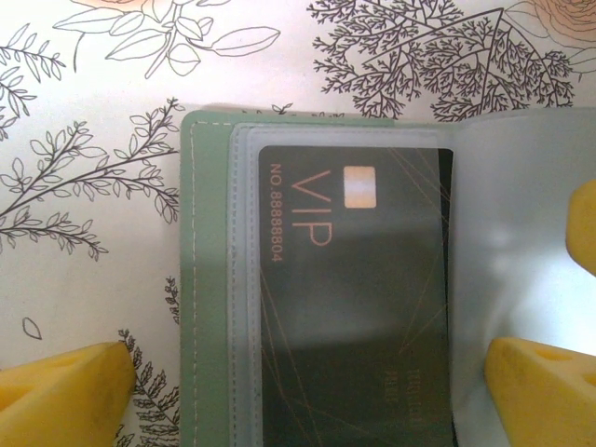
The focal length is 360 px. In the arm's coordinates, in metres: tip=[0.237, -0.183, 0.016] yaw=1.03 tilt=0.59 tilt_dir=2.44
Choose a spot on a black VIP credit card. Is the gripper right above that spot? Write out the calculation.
Black VIP credit card: at (355, 298)
Spot straight below the gripper: (308, 356)
Offset right in the picture ≈ 0.012 m
Offset up in the picture ≈ 0.015 m
Picture right, in the arm's axes = (cos(yaw), sin(yaw)) = (cos(1.03), sin(1.03)) = (0.515, 0.857)
Picture up, in the arm's axes = (-sin(yaw), cos(yaw)) = (-0.857, 0.515)
Move = offset right × picture right + offset up × picture up = 0.012 × (0.515, 0.857) + 0.015 × (-0.857, 0.515) = (-0.007, 0.018) m
New position = tip + move = (0.237, -0.183) + (-0.007, 0.018) = (0.230, -0.165) m
Distance to move = √((-0.007)² + 0.018²) = 0.019 m
Lined up (within 0.02 m)? 0.019 < 0.02, so yes
